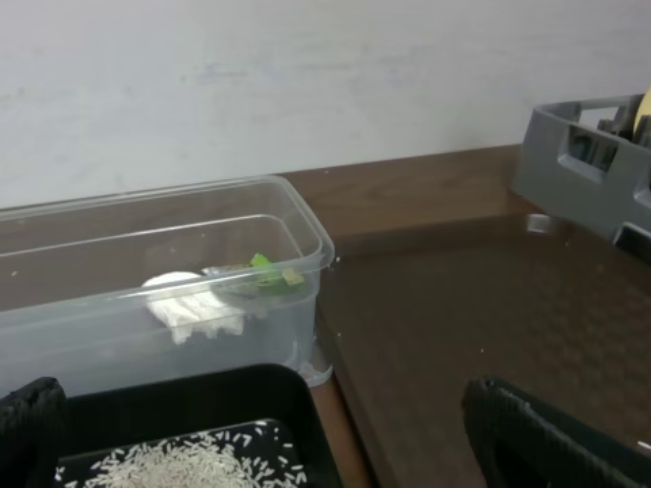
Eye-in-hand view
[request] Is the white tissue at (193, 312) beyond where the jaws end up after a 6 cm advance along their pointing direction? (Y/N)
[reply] Y
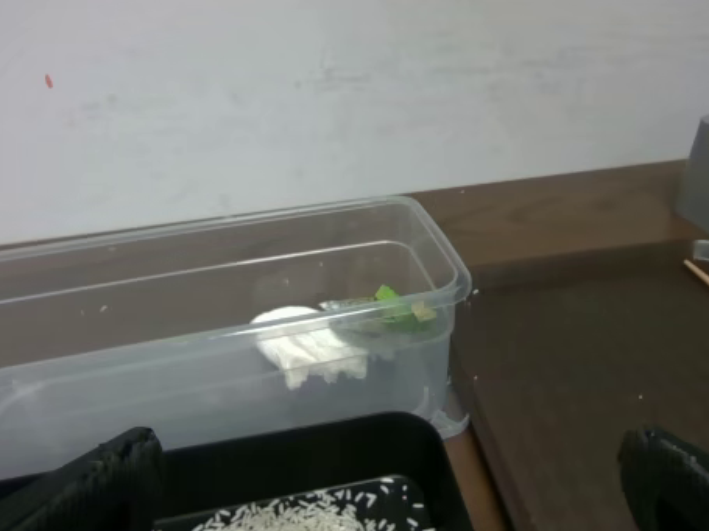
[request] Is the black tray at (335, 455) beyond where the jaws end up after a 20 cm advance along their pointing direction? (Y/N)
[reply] N
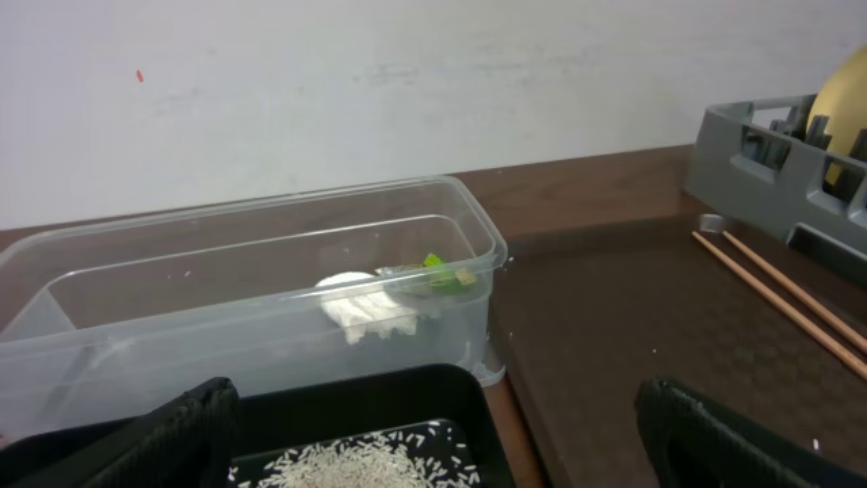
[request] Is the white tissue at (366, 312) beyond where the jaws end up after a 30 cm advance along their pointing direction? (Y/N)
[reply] N
